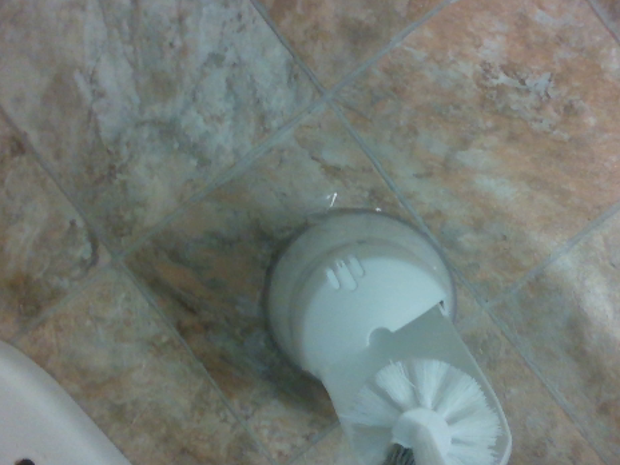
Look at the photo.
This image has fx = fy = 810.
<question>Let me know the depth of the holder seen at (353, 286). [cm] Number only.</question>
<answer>43.5</answer>
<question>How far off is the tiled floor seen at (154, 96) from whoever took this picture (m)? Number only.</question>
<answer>0.605</answer>
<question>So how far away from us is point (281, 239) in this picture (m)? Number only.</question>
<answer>0.607</answer>
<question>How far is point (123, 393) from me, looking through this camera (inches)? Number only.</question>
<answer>24.0</answer>
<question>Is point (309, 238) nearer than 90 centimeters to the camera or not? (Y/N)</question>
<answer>Y</answer>
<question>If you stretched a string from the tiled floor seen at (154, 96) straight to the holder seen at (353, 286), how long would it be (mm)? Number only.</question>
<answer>255</answer>
